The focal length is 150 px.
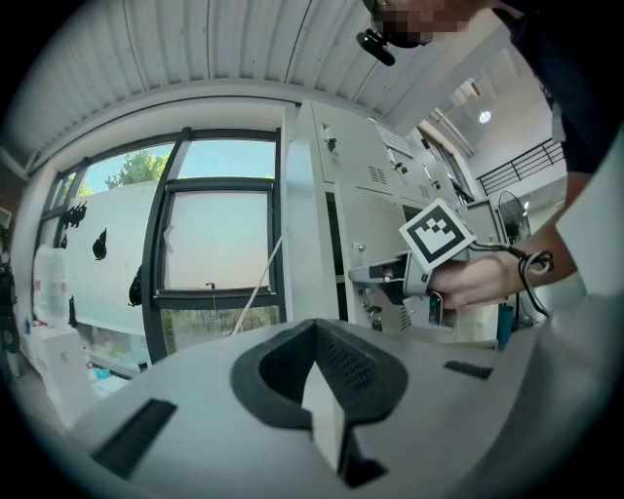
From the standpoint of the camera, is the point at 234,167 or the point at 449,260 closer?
the point at 449,260

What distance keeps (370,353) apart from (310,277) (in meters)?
0.331

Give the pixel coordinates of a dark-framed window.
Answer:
[214, 244]

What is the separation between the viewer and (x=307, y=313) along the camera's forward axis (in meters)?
0.427

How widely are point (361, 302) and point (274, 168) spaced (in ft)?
4.012

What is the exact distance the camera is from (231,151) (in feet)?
3.628

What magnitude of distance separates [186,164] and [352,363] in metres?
1.655

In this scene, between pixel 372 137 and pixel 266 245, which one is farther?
pixel 266 245

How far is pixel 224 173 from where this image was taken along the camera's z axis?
1.041 meters

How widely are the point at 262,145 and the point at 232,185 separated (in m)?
0.590

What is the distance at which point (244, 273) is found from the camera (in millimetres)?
930

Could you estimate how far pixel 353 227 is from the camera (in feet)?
1.028

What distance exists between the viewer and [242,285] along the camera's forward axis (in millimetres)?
910

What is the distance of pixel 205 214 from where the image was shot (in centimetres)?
91.5

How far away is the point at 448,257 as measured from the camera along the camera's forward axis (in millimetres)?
127

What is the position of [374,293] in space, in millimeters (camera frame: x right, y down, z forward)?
(128, 93, 281)

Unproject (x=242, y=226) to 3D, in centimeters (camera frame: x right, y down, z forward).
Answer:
(-50.1, -15.9, 98.6)

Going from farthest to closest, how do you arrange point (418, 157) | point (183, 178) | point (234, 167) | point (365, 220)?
point (234, 167)
point (183, 178)
point (418, 157)
point (365, 220)
